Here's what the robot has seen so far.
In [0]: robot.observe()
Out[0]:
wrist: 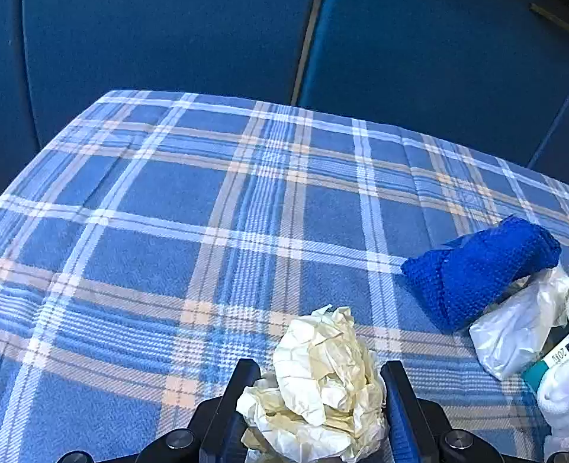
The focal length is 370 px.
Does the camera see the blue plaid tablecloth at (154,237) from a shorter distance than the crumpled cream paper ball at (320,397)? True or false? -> false
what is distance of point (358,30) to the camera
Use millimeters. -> 408
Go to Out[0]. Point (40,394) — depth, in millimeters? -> 113
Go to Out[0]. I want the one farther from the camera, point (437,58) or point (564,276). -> point (437,58)
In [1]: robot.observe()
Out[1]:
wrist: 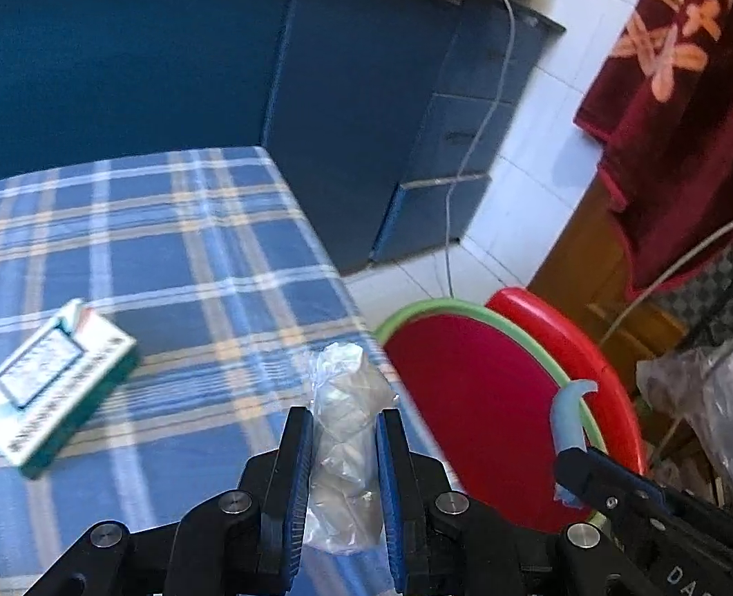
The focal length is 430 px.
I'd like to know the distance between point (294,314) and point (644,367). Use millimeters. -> 488
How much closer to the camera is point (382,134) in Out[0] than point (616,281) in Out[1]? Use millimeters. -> 602
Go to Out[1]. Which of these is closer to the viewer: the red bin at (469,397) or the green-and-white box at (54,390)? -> green-and-white box
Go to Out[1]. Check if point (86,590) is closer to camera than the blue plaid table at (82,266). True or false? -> true
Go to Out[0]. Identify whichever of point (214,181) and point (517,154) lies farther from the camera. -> point (517,154)
